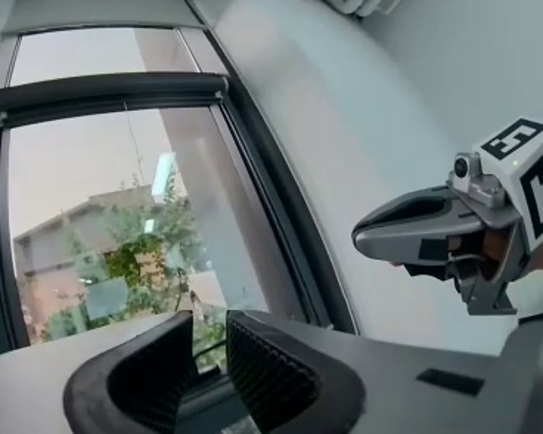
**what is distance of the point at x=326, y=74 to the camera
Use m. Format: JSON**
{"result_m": 0.479}

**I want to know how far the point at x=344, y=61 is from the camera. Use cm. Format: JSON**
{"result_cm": 44.5}

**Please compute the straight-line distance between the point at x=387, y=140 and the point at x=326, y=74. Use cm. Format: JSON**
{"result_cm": 20.6}

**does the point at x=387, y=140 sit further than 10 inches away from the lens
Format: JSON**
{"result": true}

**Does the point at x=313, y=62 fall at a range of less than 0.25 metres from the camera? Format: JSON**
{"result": false}

